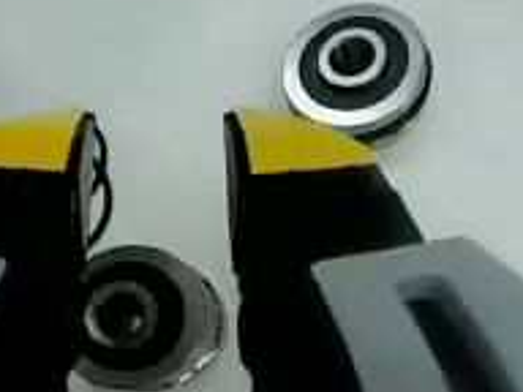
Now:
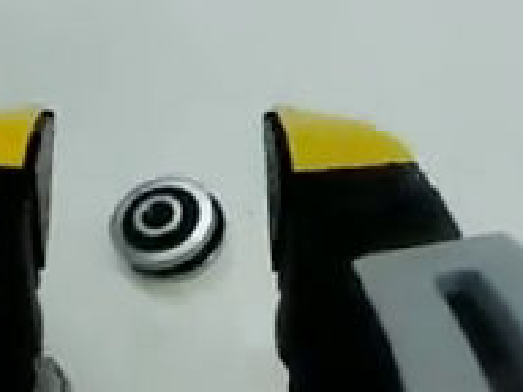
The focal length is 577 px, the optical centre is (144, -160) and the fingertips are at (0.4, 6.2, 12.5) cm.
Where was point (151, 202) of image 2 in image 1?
[340, 38]
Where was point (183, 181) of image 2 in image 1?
[385, 12]
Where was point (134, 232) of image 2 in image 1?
[318, 80]
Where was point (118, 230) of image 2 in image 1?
[295, 74]
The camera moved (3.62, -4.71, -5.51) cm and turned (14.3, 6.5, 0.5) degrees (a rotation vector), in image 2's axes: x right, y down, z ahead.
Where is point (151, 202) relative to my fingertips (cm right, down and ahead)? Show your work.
Same point in image 1: (340, 38)
Lens distortion: too large to triangulate
Depth: about 19.0 cm
Right of the camera: about 0.3 cm
Down from the camera: about 13.9 cm
From the fingertips = (right, down, depth) - fingertips = (0.3, 13.9, 19.0) - (0.4, 6.2, 12.5) = (-0.1, 7.7, 6.5) cm
Would closing now pinch that exact spot? no
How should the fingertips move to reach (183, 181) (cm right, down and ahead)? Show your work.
Same point in image 1: (385, 12)
Lens distortion: too large to triangulate
Depth: about 19.8 cm
Right of the camera: about 1.6 cm
Down from the camera: about 13.4 cm
From the fingertips = (right, down, depth) - fingertips = (1.6, 13.4, 19.8) - (0.4, 6.2, 12.5) = (1.2, 7.2, 7.3) cm
Would closing now pinch that exact spot? no
